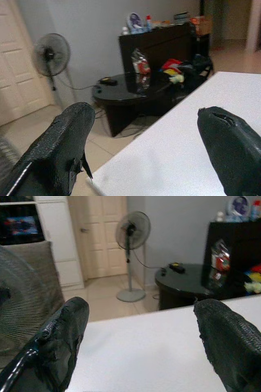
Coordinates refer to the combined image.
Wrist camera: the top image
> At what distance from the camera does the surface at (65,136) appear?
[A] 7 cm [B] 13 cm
[A]
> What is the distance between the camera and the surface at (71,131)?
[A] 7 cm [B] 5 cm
[A]
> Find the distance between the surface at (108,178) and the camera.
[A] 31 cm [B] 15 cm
[A]
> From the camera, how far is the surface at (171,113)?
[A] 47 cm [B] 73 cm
[A]
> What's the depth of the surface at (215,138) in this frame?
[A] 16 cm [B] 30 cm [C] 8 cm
[C]
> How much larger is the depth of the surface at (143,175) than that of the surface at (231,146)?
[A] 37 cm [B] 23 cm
[B]
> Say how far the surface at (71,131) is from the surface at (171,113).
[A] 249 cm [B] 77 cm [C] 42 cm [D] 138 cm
[C]
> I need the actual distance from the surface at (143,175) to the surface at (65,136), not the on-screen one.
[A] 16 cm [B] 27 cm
[B]
